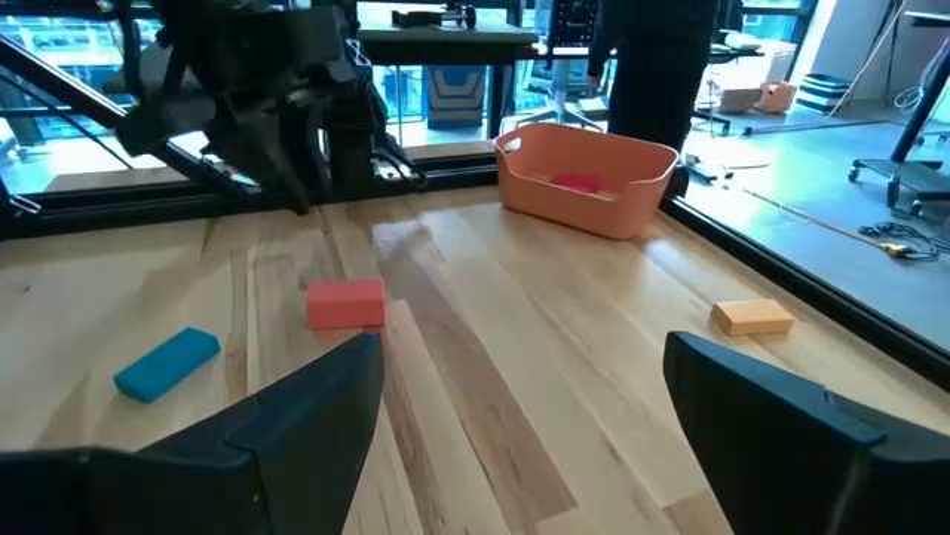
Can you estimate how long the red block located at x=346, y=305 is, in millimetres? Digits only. 61
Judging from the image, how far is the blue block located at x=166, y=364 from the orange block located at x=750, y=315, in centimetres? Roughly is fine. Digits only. 46
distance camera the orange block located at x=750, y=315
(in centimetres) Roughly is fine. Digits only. 42
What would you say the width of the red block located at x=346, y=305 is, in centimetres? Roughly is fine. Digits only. 4
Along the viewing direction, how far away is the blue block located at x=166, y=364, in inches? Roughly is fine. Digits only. 13
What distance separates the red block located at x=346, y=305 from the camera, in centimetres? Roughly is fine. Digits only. 39
